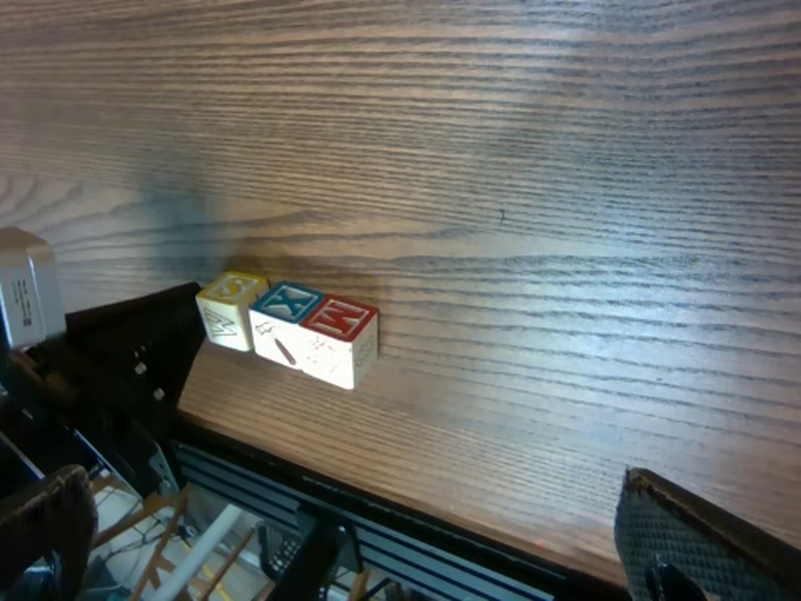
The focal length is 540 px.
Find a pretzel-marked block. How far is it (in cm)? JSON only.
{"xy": [236, 289], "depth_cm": 29.1}
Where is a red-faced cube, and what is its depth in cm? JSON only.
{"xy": [341, 326], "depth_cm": 25.8}
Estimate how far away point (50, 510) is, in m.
0.08
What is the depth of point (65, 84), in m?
0.30
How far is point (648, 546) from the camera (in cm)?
8.5
